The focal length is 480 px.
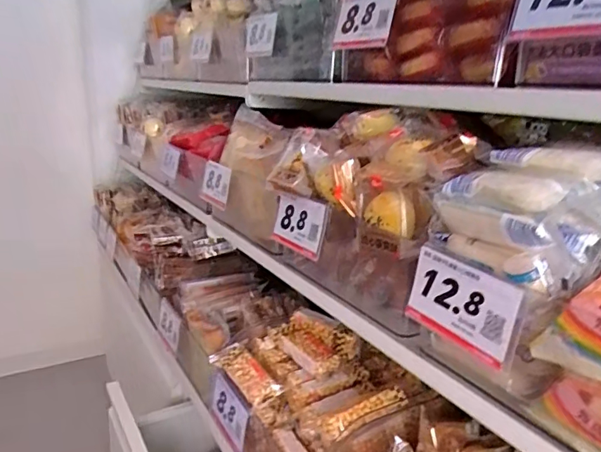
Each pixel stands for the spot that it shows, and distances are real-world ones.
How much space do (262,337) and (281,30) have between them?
1.368ft

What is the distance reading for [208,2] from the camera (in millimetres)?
933

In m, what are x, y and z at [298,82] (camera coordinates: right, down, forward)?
(-0.002, -0.194, 0.656)

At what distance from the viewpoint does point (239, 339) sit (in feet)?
2.131

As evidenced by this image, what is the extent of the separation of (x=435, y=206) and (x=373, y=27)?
0.222 m

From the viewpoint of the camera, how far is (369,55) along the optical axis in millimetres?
536

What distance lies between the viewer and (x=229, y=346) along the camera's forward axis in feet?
2.077

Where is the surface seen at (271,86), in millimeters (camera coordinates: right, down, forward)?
(-44, -209, 725)

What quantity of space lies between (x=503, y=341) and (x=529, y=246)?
2.74 inches

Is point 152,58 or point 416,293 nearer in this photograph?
point 416,293

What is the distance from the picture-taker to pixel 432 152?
0.410 meters

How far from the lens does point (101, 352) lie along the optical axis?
1.640 metres

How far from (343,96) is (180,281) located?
17.09 inches

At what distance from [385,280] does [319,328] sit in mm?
175

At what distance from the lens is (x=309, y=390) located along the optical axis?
56.4 cm

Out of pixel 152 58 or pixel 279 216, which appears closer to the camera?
pixel 279 216

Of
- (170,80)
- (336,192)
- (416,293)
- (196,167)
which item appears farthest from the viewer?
(170,80)

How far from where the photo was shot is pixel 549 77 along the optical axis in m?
0.363

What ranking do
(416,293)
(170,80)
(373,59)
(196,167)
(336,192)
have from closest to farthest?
(416,293) < (336,192) < (373,59) < (196,167) < (170,80)

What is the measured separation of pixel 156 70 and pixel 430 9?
2.850 feet

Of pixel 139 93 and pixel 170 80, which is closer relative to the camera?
pixel 170 80

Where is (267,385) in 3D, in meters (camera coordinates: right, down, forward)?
(-0.039, 0.185, 0.561)

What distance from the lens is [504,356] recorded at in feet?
1.089
